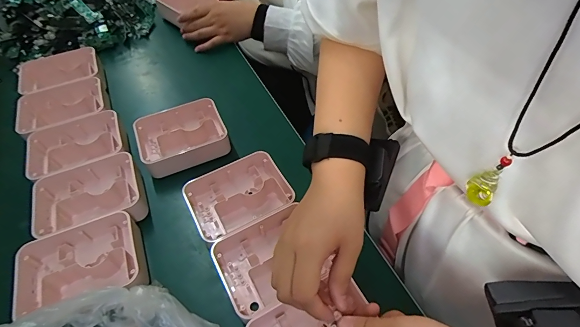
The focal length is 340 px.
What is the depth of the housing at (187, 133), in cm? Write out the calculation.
Edge pixels: (139, 155), (225, 126)
True span ~ 14.3 cm
Apparent span = sqrt((225 - 139)**2 + (155 - 126)**2) = 91 px
Distance from the camera = focal length * true span / apparent span = 340 * 14.3 / 91 = 53.4 cm
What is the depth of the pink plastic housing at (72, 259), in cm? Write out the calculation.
Edge pixels: (13, 280), (142, 245)
True span ~ 15.9 cm
Apparent span = sqrt((142 - 13)**2 + (280 - 245)**2) = 134 px
Distance from the camera = focal length * true span / apparent span = 340 * 15.9 / 134 = 40.3 cm
